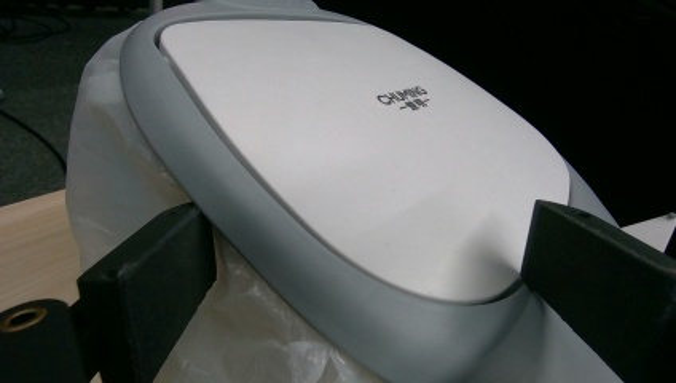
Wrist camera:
[request] Give me the range from the camera to the lid located at (343, 152).
[reply] 4.5 inches
[request] What's the range from the camera to point (169, 155)?
[reply] 3.4 inches
[request] I want to know how far point (90, 213) is from the camera.
[reply] 3.9 inches
[request] From the camera, how far is point (510, 280)?
[reply] 3.8 inches
[request] Point (43, 43) vs point (654, 337): how much deeper into the scene is the first?
[reply] 57.9 inches
[request] What's the depth to point (354, 302)?
[reply] 3.0 inches
[request] How far from the camera would you say point (31, 256) is?
[reply] 11.4 inches
